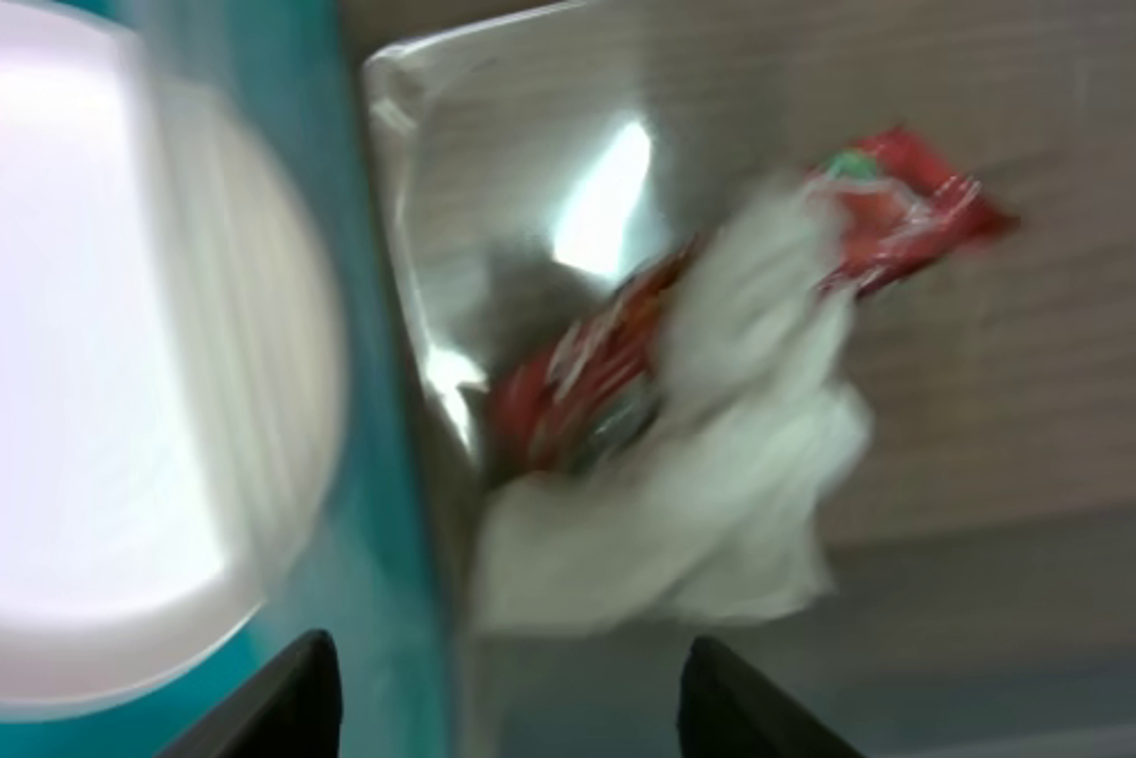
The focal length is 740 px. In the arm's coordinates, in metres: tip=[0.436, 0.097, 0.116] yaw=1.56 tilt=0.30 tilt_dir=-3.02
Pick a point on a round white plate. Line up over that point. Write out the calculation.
Round white plate: pixel (19, 587)
Spot straight below the gripper: (525, 474)
Error right in the picture ≈ -0.152 m
Error up in the picture ≈ -0.037 m
Picture right, in the arm's axes = (cos(yaw), sin(yaw)) = (cos(1.56), sin(1.56)) = (0.011, 1.000)
Picture up, in the arm's axes = (-sin(yaw), cos(yaw)) = (-1.000, 0.011)
Move = error right × picture right + error up × picture up = -0.152 × (0.011, 1.000) + (-0.037) × (-1.000, 0.011) = (0.035, -0.152) m
Target = tip + move = (0.436, 0.097) + (0.035, -0.152) = (0.471, -0.055) m
Distance to move = √(0.035² + (-0.152)²) = 0.156 m
Lined up before moving (within 0.02 m)? 0.156 ≥ 0.02, so no
